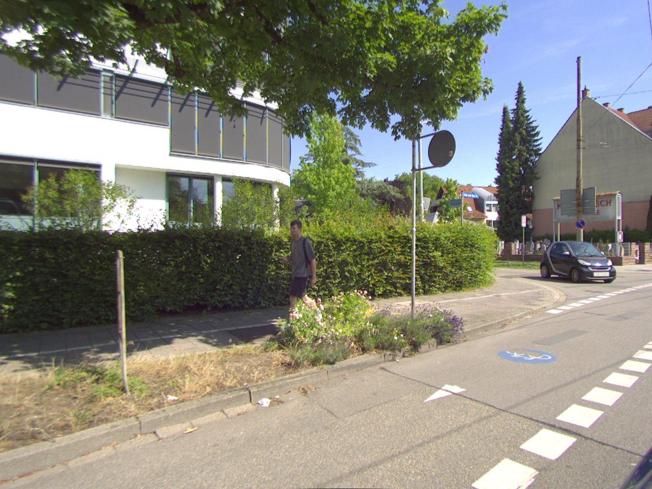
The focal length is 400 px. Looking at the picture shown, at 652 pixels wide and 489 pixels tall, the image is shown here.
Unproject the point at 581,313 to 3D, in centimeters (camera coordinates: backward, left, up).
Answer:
(-820, -533, -139)

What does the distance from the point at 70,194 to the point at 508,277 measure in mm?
15650

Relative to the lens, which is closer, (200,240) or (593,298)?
(200,240)

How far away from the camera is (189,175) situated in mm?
16372

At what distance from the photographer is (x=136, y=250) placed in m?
7.19

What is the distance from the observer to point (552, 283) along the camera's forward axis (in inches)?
562

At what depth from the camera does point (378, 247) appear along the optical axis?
10224mm

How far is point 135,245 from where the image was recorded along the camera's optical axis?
7.33 metres

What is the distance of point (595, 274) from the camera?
14.4m

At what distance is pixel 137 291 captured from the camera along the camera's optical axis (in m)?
7.35

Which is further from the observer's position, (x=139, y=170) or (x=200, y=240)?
(x=139, y=170)

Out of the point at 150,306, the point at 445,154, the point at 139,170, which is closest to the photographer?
the point at 445,154

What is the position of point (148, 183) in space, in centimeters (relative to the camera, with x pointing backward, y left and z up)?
(-1563, 668, 221)

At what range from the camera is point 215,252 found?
8053 mm

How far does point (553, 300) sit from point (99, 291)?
33.4 ft

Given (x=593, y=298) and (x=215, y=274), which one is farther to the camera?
(x=593, y=298)

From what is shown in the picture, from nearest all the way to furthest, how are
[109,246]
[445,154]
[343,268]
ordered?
[445,154], [109,246], [343,268]

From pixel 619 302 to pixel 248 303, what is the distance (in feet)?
28.9

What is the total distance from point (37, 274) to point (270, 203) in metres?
9.54

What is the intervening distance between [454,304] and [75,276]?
7.56m

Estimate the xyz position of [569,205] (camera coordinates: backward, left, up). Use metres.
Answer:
(-23.74, -14.69, 2.23)

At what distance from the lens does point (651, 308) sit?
28.3 ft

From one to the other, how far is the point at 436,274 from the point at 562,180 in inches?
1542
